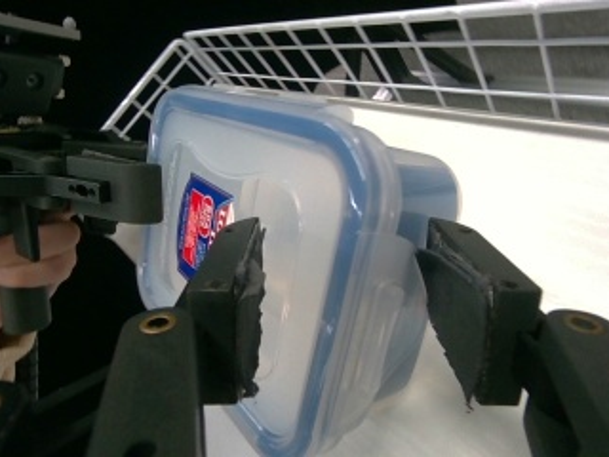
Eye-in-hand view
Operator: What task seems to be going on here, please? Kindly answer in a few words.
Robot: Gripping a plastic container
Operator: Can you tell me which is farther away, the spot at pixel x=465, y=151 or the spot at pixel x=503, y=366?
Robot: The spot at pixel x=465, y=151.
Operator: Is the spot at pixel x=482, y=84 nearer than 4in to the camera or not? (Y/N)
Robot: N.
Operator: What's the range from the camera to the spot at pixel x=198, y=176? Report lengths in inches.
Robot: 5.8in.
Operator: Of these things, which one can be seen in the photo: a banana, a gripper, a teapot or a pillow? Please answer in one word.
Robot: Gripper
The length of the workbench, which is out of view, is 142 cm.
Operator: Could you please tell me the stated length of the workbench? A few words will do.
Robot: 142 cm
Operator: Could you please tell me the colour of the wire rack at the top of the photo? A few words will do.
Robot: It is white.
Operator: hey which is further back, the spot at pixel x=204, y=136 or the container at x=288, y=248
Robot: The spot at pixel x=204, y=136.
